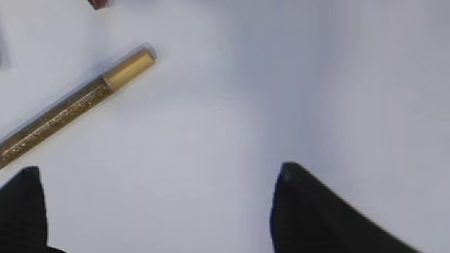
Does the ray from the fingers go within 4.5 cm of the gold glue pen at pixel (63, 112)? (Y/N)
N.
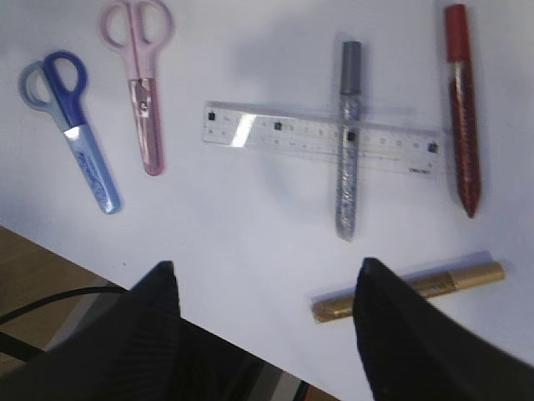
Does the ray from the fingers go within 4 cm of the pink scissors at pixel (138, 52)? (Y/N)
N.
